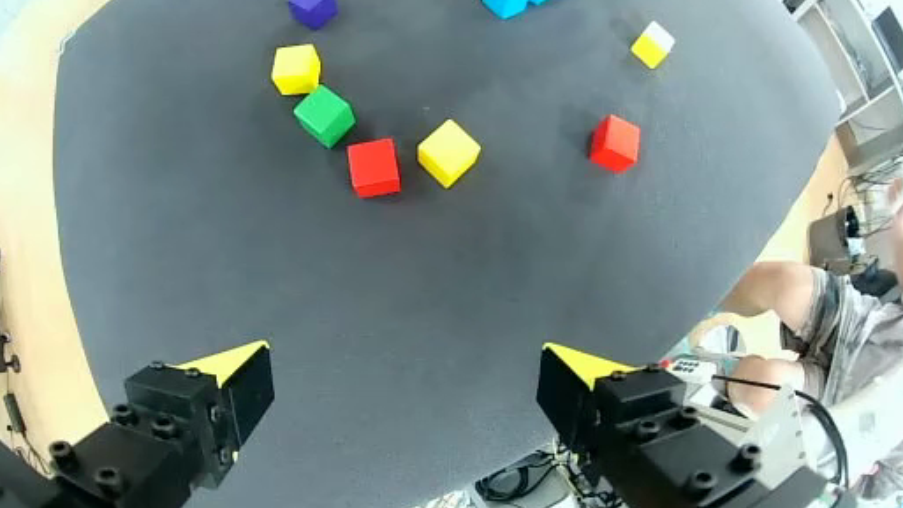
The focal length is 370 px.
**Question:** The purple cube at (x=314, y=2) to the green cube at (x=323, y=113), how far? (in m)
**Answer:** 0.117 metres

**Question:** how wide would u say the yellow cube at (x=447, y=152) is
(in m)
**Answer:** 0.036 metres

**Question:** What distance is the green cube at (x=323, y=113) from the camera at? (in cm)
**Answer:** 25.0 centimetres

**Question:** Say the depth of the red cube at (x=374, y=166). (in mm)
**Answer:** 240 millimetres

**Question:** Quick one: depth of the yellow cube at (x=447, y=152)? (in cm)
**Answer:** 24.0 centimetres

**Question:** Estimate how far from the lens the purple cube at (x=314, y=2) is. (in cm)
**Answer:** 27.6 centimetres

